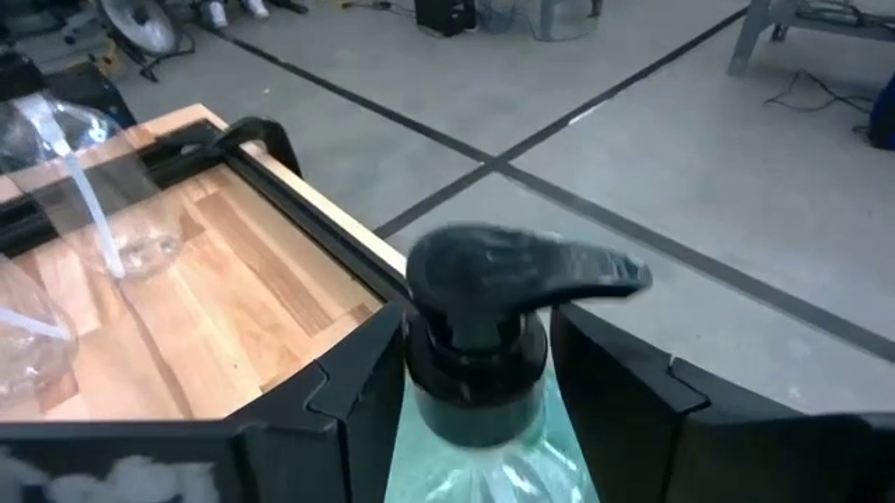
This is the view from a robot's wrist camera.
1. For the fingers to point straight at the bottle at <467, 425>, how much horizontal and vertical travel is needed (inches)?
Left: 0.2 in / down: 0.4 in.
